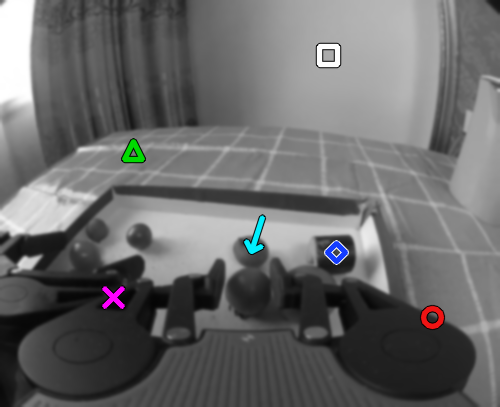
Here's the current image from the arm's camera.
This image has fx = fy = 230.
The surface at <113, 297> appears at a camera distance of 7.1 cm.
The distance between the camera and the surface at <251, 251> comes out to 19.4 cm.
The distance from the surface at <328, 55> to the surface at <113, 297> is 107.7 cm.
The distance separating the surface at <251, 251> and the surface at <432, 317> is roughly 15.4 cm.
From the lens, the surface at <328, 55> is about 80.3 cm away.
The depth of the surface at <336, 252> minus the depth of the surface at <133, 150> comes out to -30.5 cm.
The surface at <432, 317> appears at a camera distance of 5.1 cm.
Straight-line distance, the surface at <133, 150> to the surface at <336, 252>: 47.9 cm.
